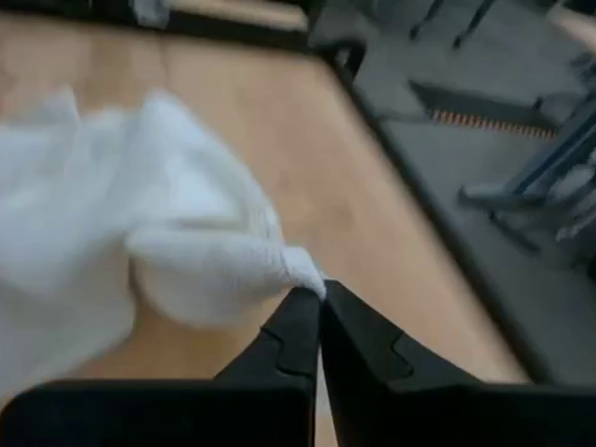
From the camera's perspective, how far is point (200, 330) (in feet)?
1.11

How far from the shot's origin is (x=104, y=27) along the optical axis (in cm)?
58.3

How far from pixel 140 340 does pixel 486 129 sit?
3082 millimetres

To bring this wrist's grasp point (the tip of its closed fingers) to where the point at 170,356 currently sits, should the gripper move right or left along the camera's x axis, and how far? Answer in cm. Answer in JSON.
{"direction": "left", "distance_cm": 10.8}

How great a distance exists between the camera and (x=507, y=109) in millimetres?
3281

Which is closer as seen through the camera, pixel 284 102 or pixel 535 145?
pixel 284 102

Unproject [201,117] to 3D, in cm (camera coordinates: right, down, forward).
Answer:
(-12.7, -13.9, 52.6)

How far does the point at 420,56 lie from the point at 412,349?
12.352ft

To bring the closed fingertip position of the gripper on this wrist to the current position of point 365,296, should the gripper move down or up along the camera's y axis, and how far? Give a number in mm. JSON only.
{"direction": "down", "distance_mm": 58}

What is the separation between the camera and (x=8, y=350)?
0.25 meters

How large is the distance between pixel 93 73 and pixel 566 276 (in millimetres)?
2327

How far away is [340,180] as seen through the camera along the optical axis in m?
0.54

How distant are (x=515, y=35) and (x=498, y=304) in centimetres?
538.0

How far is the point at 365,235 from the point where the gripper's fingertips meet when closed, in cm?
38.9

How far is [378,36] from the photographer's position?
338.8 cm

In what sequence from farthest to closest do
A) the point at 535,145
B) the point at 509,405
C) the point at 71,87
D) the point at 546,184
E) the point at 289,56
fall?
the point at 535,145, the point at 546,184, the point at 289,56, the point at 71,87, the point at 509,405

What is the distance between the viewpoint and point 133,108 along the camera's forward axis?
0.49 m

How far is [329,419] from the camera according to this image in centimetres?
33.2

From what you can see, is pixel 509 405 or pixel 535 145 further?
pixel 535 145

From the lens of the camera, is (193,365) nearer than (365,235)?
Yes

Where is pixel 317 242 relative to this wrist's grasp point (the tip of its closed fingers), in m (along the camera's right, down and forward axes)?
(0.014, 0.003, 0.346)

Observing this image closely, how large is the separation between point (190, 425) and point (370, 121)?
659 mm

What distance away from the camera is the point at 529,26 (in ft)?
16.86

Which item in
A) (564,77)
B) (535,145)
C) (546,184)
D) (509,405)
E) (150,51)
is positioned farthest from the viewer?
(564,77)

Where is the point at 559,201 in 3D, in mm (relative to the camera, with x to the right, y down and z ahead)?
(1640, -136, 2572)

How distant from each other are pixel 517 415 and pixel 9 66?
59.5 cm

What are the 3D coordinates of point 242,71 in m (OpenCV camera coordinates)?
(-0.088, -0.240, 0.635)
